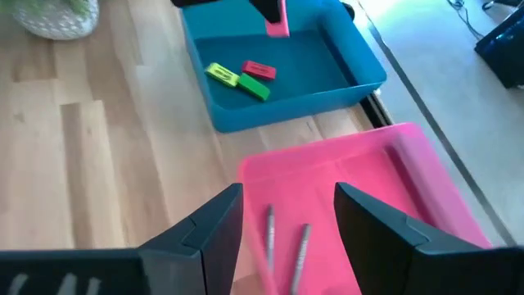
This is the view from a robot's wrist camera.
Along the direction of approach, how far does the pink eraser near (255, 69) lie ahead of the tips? around 0.318 metres
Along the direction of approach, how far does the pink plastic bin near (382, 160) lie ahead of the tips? around 0.272 metres
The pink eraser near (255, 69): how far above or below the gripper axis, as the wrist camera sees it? 0.026 metres up
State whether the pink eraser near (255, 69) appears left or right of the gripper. left
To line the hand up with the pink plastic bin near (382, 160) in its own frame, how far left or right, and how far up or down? 0.162 metres to the right; 0.101 metres down
